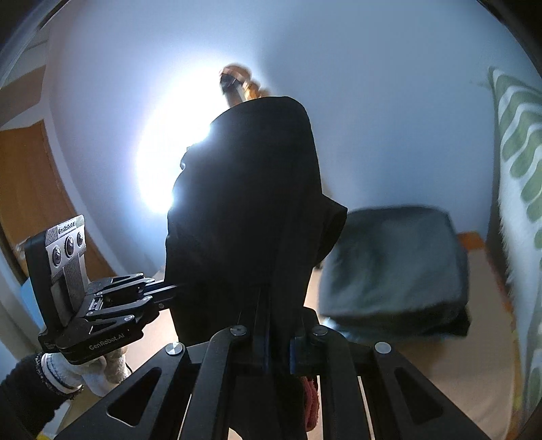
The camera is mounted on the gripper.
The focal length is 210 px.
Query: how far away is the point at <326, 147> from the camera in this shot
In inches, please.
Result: About 17.0in from the camera.
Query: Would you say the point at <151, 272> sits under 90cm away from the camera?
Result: nope
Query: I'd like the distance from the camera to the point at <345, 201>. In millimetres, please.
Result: Approximately 489mm.
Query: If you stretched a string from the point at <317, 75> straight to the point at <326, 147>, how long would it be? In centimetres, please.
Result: About 16.9cm.
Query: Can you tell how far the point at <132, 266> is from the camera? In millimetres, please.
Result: Its depth is about 1463mm.
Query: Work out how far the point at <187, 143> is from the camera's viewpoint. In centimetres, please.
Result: Looks like 56.1cm.
